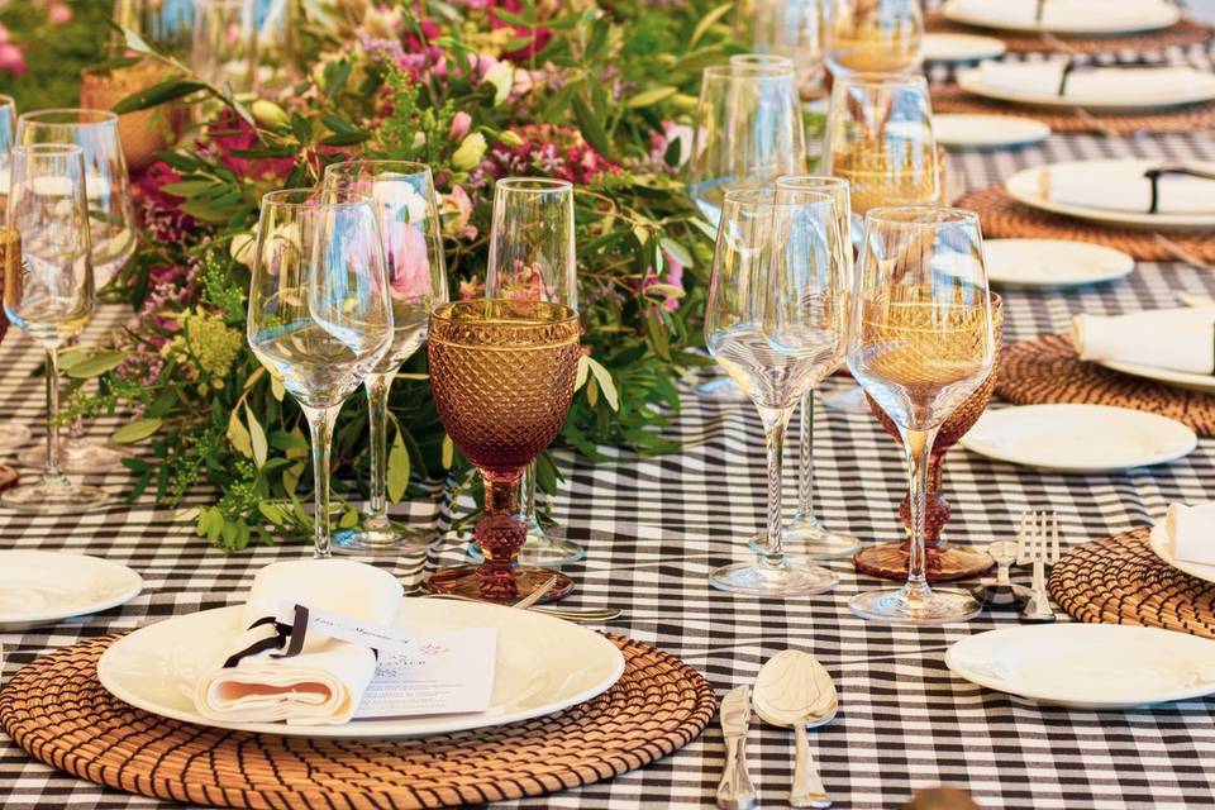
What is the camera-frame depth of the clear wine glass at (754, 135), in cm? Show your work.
Edge pixels: (713, 66), (714, 228)
True size parallel to the image plane: about 10.8 cm
Apparent size = sqrt((714 - 713)^2 + (228 - 66)^2) = 162 px
Focal length: about 3360 px
Depth = focal length * true size / apparent size = 3360 * 10.8 / 162 = 224.0 cm
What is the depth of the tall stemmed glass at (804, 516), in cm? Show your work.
Edge pixels: (831, 176), (802, 556)
True size parallel to the image plane: about 22.9 cm
Apparent size = sqrt((831 - 802)^2 + (556 - 176)^2) = 381 px
Depth = focal length * true size / apparent size = 3360 * 22.9 / 381 = 202.0 cm
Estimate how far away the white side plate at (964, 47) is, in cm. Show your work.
Edge pixels: (922, 46), (1007, 48)
True size parallel to the image plane: about 9.9 cm
Apparent size = sqrt((1007 - 922)^2 + (48 - 46)^2) = 85 px
Depth = focal length * true size / apparent size = 3360 * 9.9 / 85 = 391.3 cm
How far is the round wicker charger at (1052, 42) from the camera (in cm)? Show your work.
Edge pixels: (927, 31), (1214, 38)
True size parallel to the image plane: about 33.8 cm
Apparent size = sqrt((1214 - 927)^2 + (38 - 31)^2) = 287 px
Depth = focal length * true size / apparent size = 3360 * 33.8 / 287 = 395.7 cm
